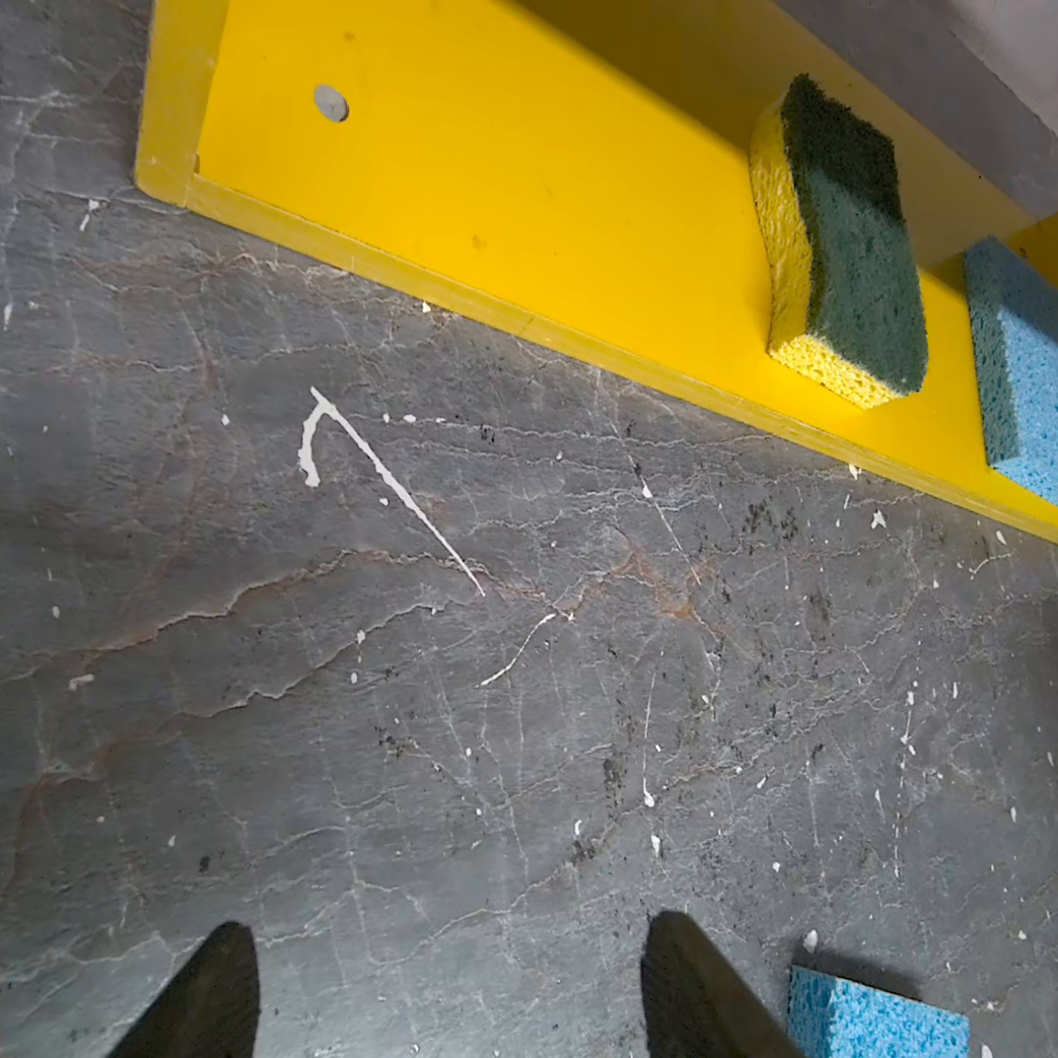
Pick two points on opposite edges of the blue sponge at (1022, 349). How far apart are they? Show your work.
Real size ≈ 12.5 cm
Edge pixels: (1009, 248), (1043, 498)
Size in pixels = √((1043 - 1009)² + (498 - 248)²) = 252 px
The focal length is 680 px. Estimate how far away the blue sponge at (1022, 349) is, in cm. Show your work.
Distance = focal length × real size / size in pixels = 680 × 12.5 / 252 = 33.7 cm
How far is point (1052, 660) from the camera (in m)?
0.355
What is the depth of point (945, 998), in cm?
26.2
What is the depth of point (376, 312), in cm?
19.4
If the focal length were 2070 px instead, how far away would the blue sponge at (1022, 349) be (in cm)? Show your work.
Distance = focal length × real size / size in pixels = 2070 × 12.5 / 252 = 102.7 cm
